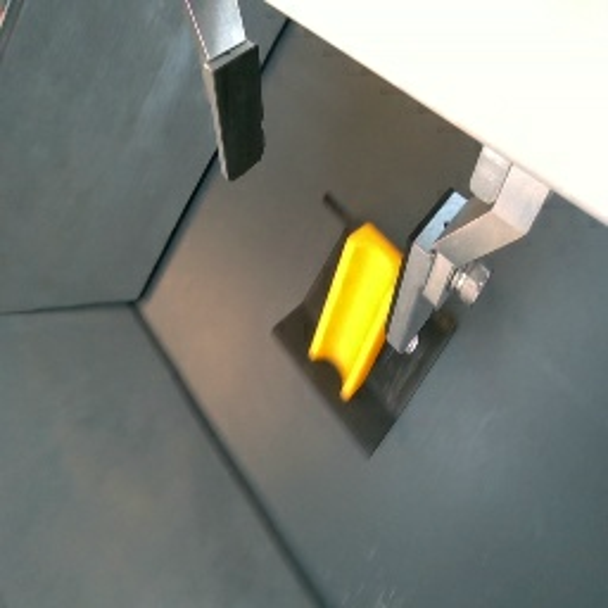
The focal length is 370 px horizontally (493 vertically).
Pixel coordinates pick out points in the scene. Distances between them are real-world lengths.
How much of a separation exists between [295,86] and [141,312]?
10.70 inches

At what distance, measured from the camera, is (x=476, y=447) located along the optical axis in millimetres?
301

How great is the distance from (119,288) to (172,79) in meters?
0.191

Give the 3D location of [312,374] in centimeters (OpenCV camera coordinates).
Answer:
(1.3, 4.6, 32.4)

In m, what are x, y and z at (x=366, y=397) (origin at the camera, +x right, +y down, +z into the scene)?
(0.061, 0.062, 0.324)

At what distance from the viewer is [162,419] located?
397 mm

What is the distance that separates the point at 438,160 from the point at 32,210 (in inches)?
16.66

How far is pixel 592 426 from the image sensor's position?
0.271 metres

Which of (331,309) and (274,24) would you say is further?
(274,24)

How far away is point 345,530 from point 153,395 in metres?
0.229

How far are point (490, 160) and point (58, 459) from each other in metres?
0.418

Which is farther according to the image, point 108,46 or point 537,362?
point 108,46

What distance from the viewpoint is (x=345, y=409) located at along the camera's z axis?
314 mm

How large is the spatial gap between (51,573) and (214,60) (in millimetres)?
358

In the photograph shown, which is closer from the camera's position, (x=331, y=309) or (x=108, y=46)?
(x=331, y=309)

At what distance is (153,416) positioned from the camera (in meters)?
0.396

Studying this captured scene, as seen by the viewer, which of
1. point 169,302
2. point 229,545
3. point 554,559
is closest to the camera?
point 554,559

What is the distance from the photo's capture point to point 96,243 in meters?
0.423

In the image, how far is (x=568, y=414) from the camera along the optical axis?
0.277m

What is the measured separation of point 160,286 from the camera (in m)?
0.445

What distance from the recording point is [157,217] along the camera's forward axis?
42.4cm

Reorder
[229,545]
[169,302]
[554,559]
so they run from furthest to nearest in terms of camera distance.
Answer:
[169,302] → [229,545] → [554,559]

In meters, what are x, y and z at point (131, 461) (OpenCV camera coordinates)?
(-0.167, 0.120, 0.371)
